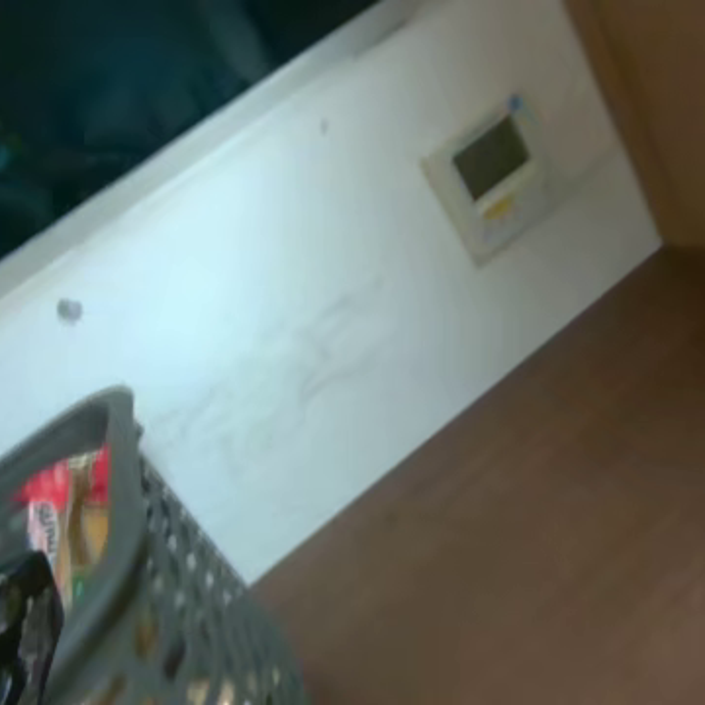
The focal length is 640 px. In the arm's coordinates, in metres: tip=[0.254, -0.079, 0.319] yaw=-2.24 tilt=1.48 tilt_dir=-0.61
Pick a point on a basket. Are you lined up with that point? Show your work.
Basket: pixel (173, 639)
Where the gripper would land, going straight down: below the image
Error right in the image ≈ -0.191 m
Error up in the image ≈ 0.127 m
Image right, in the arm's axes = (cos(yaw), sin(yaw)) = (cos(-2.24), sin(-2.24)) = (-0.620, -0.784)
Image up, in the arm's axes = (-sin(yaw), cos(yaw)) = (0.784, -0.620)
Move = error right × image right + error up × image up = -0.191 × (-0.620, -0.784) + 0.127 × (0.784, -0.620) = (0.218, 0.071) m
Target = tip + move = (0.254, -0.079) + (0.218, 0.071) = (0.472, -0.008) m
Distance to move = √(0.218² + 0.071²) = 0.229 m
Lined up (within 0.02 m)? 0.229 ≥ 0.02, so no
